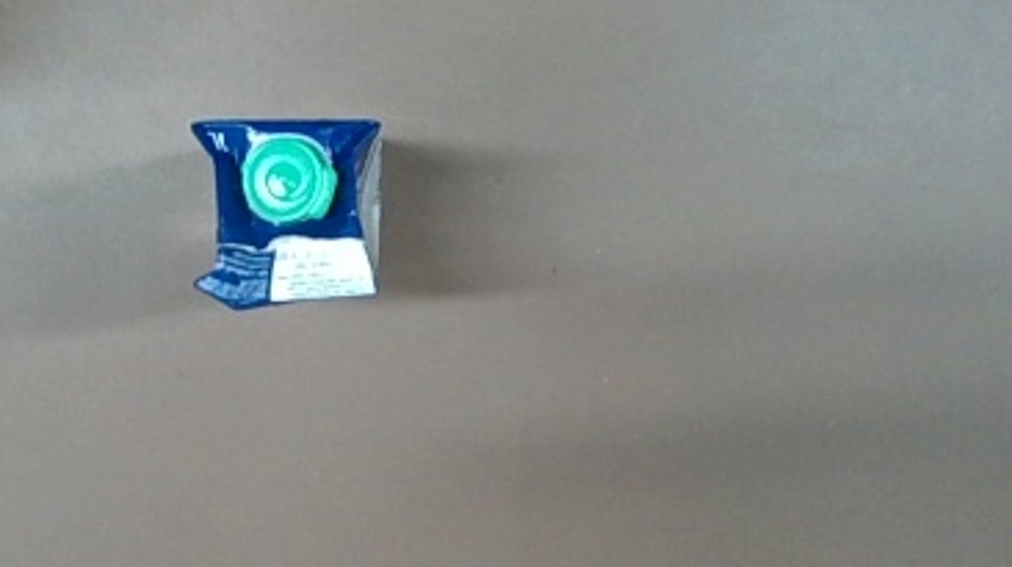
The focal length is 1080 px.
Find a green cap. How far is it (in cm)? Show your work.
Position in the image: (286, 170)
Edge pixels: (244, 179), (335, 179)
Size in pixels = 335 − 244 = 91 px
Real size ≈ 3.3 cm
Distance = focal length × real size / size in pixels = 1080 × 3.3 / 91 = 39.2 cm
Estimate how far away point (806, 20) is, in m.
0.569
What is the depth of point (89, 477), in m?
0.617
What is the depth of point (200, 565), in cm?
62.8
